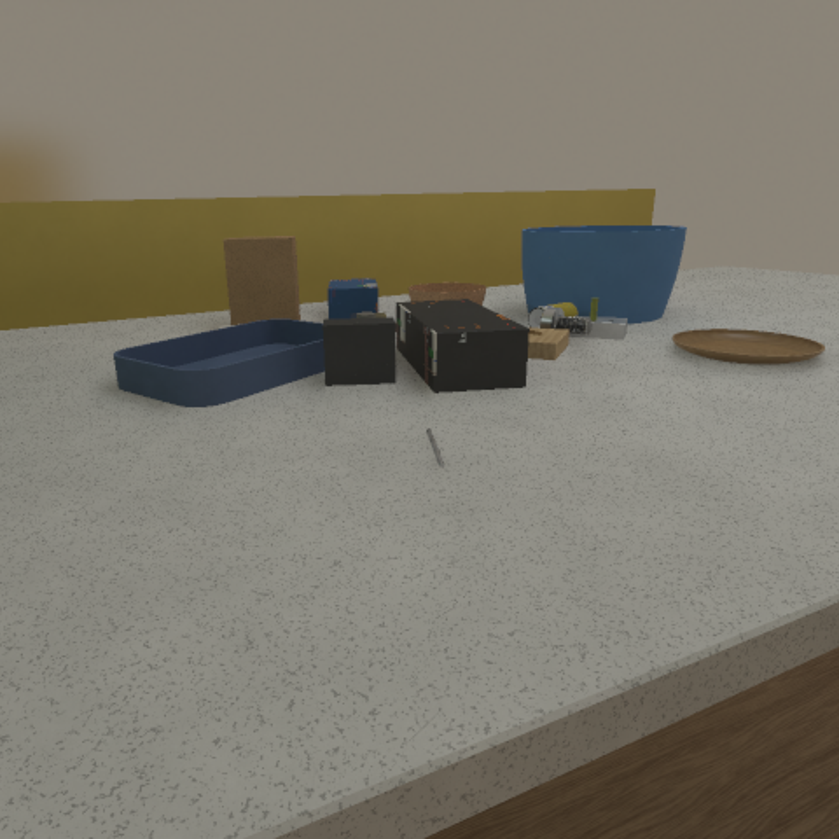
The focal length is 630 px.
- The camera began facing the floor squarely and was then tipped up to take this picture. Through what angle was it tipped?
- 71 degrees
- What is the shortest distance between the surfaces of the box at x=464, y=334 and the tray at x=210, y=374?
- 2 in
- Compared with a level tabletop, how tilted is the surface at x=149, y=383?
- 90 degrees
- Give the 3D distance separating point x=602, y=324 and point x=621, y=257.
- 4 in
